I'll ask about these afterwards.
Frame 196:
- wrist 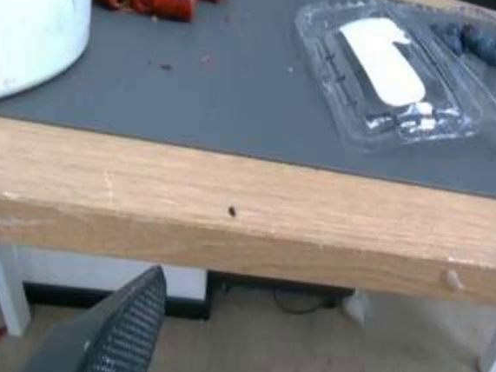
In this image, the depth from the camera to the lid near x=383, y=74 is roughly 31.0 cm.
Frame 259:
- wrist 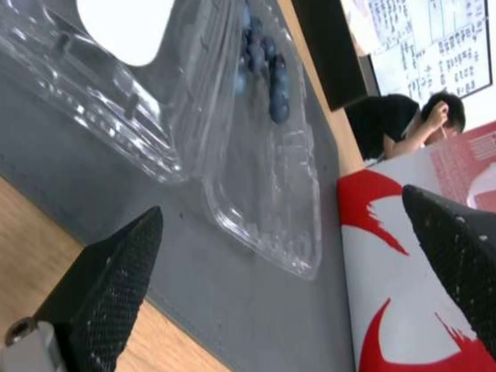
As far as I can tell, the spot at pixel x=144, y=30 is 13.1 cm from the camera.
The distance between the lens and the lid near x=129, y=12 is 12.8 cm.
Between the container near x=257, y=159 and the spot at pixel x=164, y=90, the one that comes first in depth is the spot at pixel x=164, y=90.
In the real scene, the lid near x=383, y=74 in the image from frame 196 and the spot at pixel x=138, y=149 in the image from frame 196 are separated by 17.9 cm, point to point.
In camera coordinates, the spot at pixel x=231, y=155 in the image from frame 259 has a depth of 21.6 cm.
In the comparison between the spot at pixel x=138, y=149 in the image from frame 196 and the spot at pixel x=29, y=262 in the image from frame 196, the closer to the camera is the spot at pixel x=138, y=149 in the image from frame 196.
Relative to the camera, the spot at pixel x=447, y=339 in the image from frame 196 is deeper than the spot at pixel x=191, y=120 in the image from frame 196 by 90.5 cm.
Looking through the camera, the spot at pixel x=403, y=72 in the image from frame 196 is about 30.8 cm away.
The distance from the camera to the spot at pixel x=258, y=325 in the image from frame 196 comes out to 115.7 cm.
